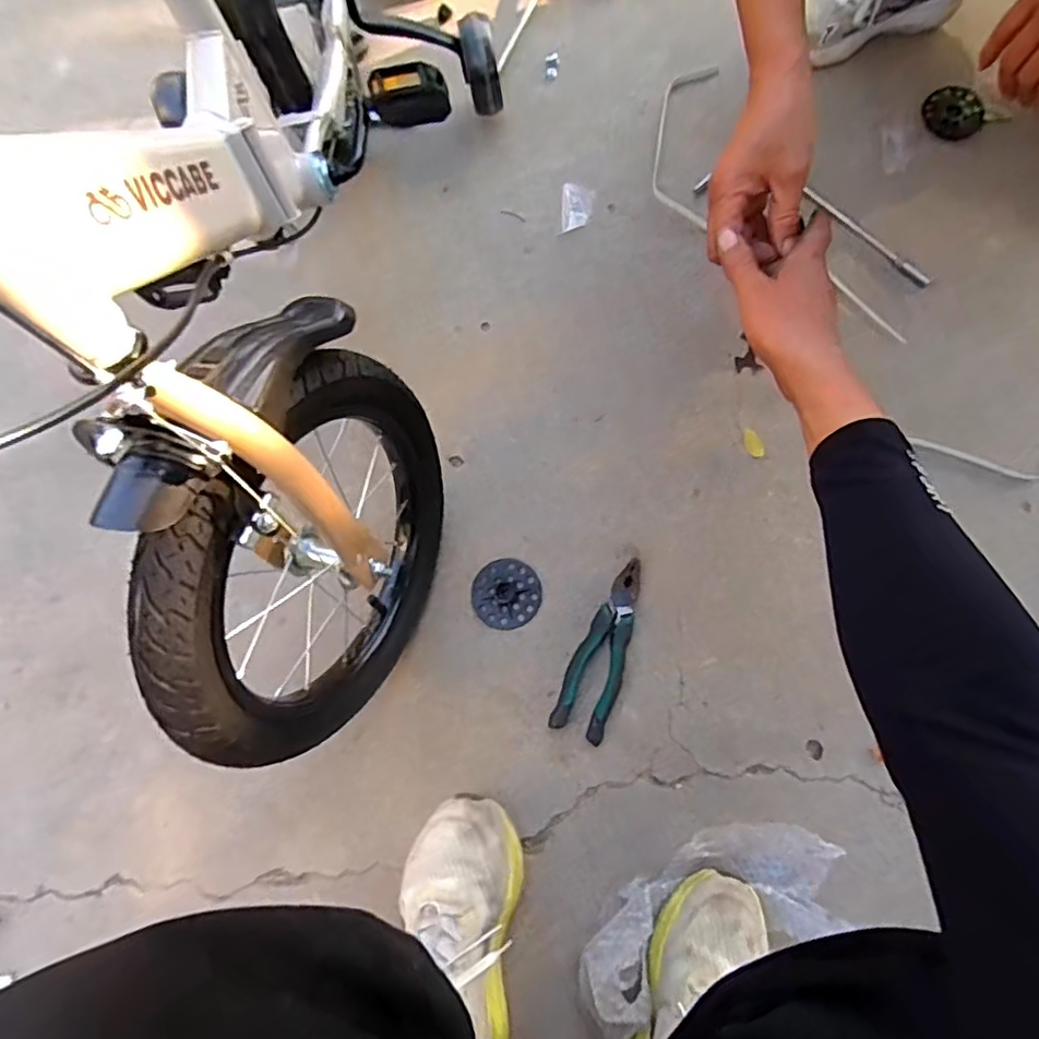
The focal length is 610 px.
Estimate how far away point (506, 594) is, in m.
0.671
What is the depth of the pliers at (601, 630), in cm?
65.3
